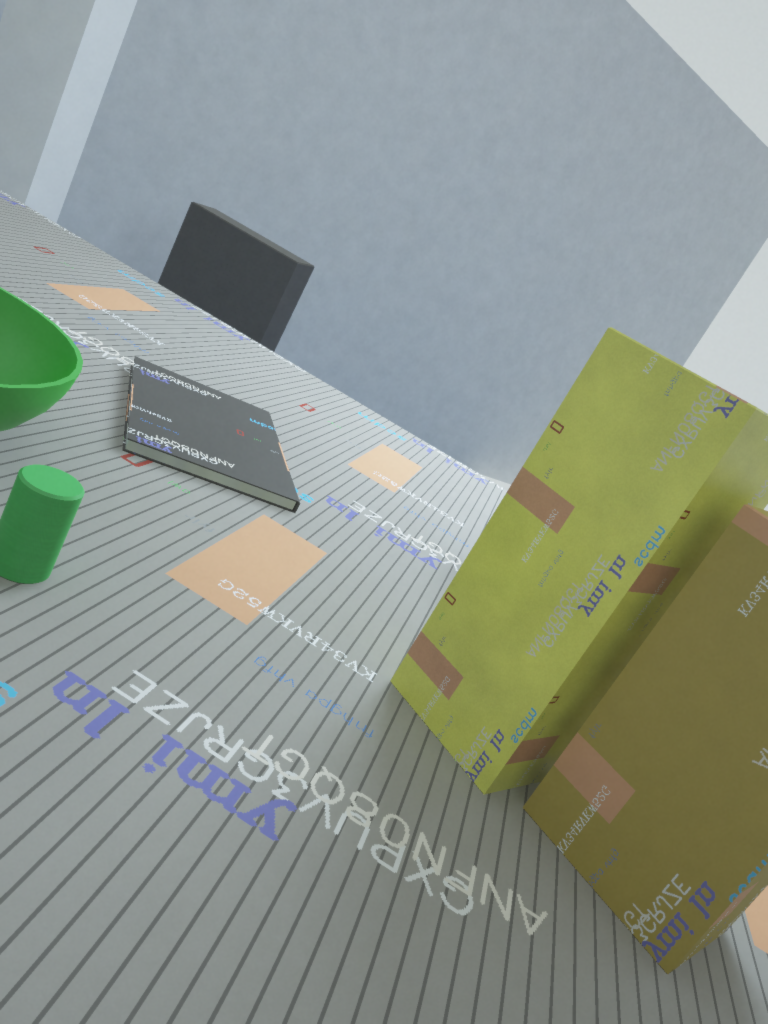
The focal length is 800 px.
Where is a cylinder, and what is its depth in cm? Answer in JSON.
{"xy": [37, 522], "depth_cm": 32.0}
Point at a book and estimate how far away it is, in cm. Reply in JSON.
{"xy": [206, 435], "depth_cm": 56.6}
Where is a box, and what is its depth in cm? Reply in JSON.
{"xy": [582, 559], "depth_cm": 34.3}
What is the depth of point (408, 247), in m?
4.041
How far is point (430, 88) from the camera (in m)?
3.660
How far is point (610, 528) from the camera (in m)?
0.336
